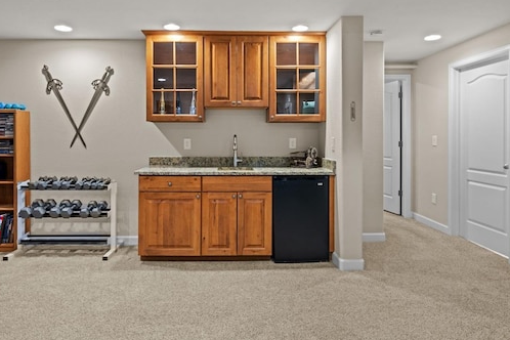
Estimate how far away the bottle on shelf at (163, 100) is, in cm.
422.7
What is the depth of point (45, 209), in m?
4.08
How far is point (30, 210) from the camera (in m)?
4.07
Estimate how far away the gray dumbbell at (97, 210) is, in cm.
412.5
